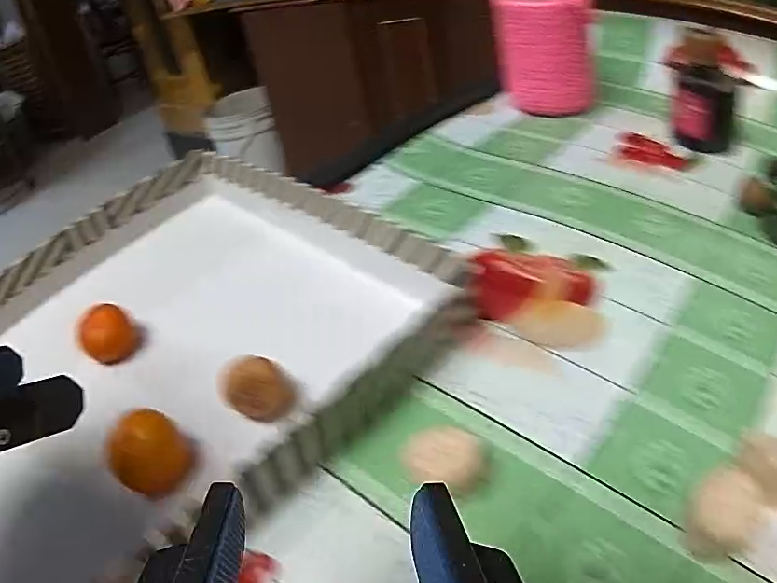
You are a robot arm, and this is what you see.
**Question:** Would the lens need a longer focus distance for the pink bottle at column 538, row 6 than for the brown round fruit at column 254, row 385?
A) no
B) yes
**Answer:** B)

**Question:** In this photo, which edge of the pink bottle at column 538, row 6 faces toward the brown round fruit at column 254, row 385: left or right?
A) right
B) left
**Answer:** B)

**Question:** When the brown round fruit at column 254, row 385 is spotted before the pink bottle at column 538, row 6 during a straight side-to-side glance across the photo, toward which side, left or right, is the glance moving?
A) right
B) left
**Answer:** A)

